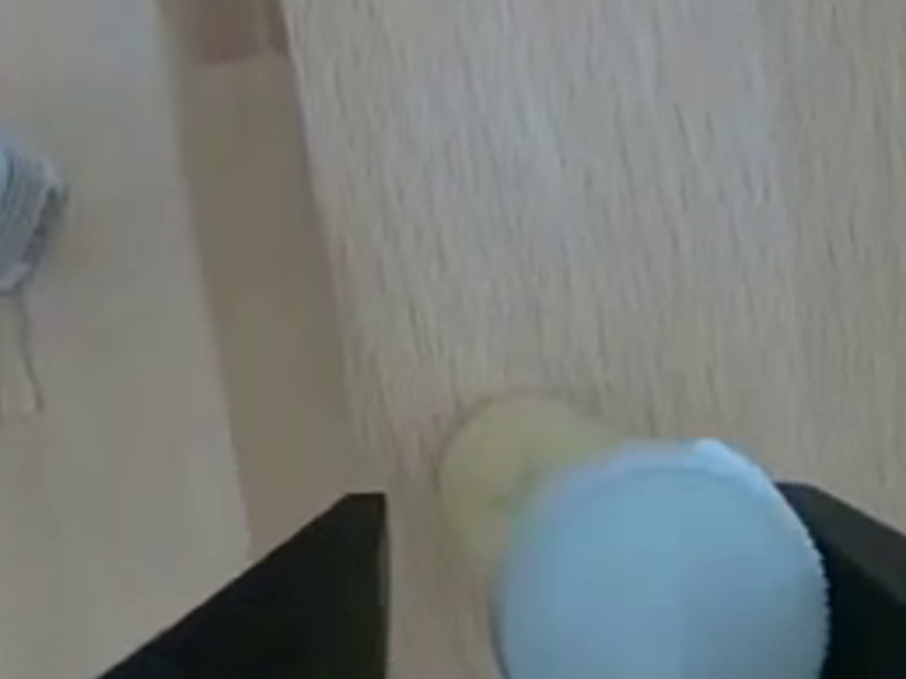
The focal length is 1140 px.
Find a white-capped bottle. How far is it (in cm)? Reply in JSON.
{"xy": [655, 610], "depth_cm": 8.4}
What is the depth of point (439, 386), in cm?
14.4
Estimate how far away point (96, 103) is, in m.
0.276
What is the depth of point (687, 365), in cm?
14.8
